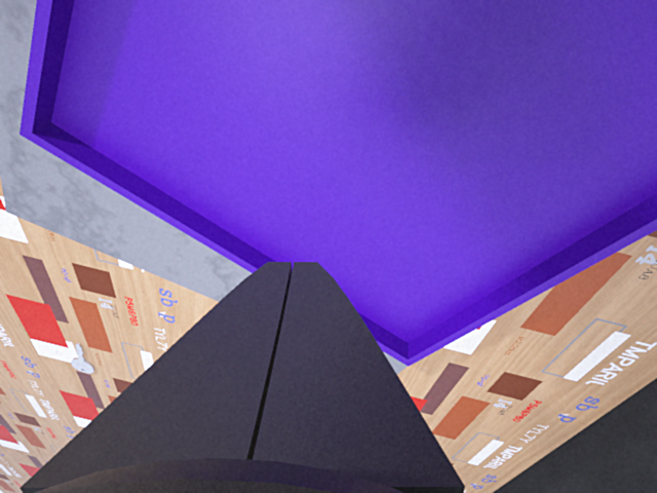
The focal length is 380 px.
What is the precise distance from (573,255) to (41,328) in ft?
1.578

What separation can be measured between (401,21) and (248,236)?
0.160 meters

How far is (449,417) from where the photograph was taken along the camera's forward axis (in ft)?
1.248

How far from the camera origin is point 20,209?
0.291m

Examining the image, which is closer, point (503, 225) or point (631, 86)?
point (631, 86)

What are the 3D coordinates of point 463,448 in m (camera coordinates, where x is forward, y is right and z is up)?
(0.415, 0.146, -0.218)

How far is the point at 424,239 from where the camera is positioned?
0.244 m

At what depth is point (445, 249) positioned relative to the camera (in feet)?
0.808

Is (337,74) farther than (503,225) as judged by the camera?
No

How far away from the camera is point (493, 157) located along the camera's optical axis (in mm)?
203

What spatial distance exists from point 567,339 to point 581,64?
0.200 meters

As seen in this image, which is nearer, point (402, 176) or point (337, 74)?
point (337, 74)

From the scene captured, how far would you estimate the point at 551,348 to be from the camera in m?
0.294

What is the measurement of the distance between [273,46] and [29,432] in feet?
2.418

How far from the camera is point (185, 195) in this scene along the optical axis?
0.830ft

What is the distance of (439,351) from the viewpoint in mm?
318

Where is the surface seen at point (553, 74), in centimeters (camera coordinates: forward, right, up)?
(17.4, 10.2, 7.8)
